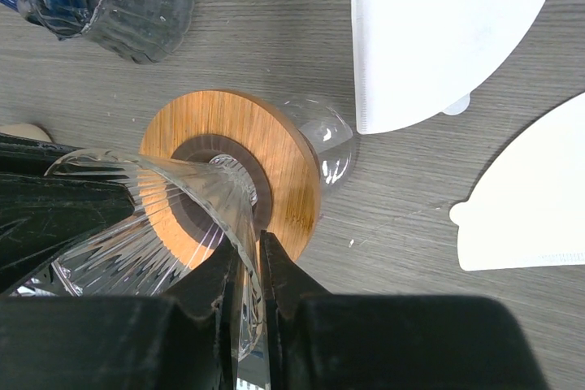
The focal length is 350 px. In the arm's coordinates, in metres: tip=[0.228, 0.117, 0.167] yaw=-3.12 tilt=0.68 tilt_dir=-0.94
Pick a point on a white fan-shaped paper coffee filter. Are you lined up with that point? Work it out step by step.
White fan-shaped paper coffee filter: pixel (528, 218)
Where the gripper would land if lowered vertically: (339, 156)
Error right in the picture ≈ 0.136 m
Error up in the picture ≈ -0.031 m
Picture right, in the arm's axes = (cos(yaw), sin(yaw)) = (cos(-3.12), sin(-3.12)) = (-1.000, -0.022)
Picture up, in the arm's axes = (-sin(yaw), cos(yaw)) = (0.022, -1.000)
Move = error right * picture right + error up * picture up = 0.136 * (-1.000, -0.022) + (-0.031) * (0.022, -1.000) = (-0.137, 0.028) m
Target = tip + move = (0.228, 0.117) + (-0.137, 0.028) = (0.091, 0.145) m
Length of the move = sqrt((-0.137)^2 + 0.028^2) = 0.140 m
Lined up (within 0.02 m)? 0.140 >= 0.02, so no
